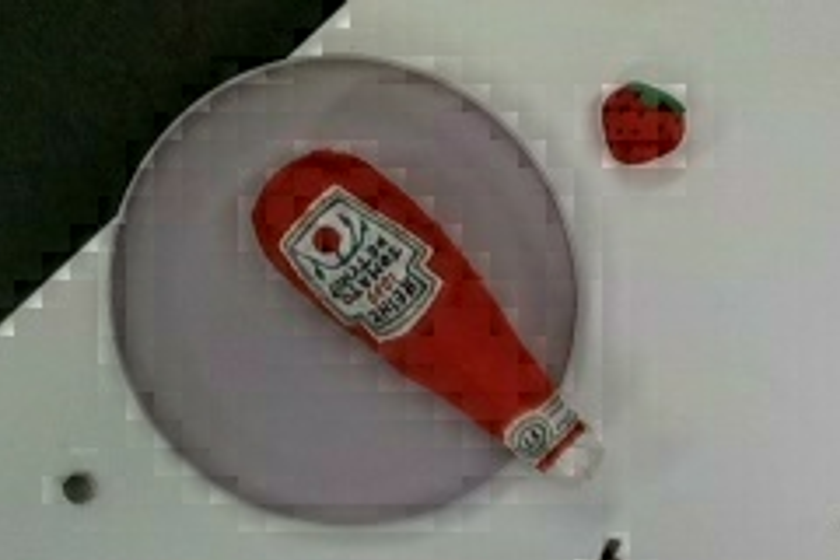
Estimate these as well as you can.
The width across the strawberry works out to 1.7 inches.
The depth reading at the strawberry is 22.2 inches.
